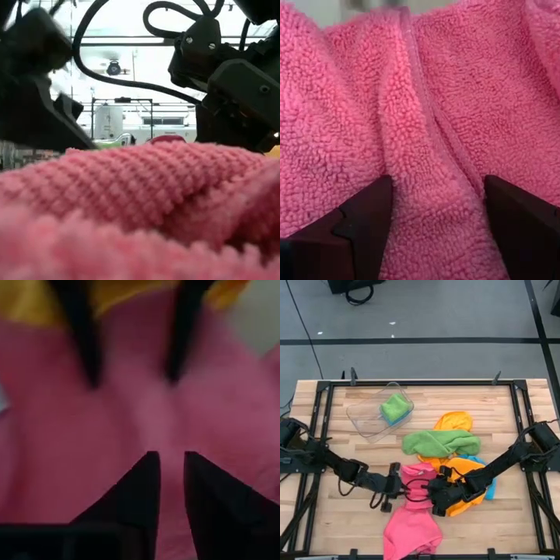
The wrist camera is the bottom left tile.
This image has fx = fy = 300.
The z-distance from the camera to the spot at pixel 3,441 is 14.4 cm.
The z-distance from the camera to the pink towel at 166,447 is 14.5 cm.
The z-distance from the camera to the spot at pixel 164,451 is 14.4 cm.
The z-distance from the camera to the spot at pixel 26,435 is 15.5 cm.
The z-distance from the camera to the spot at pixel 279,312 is 22.3 cm.
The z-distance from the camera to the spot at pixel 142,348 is 18.2 cm.
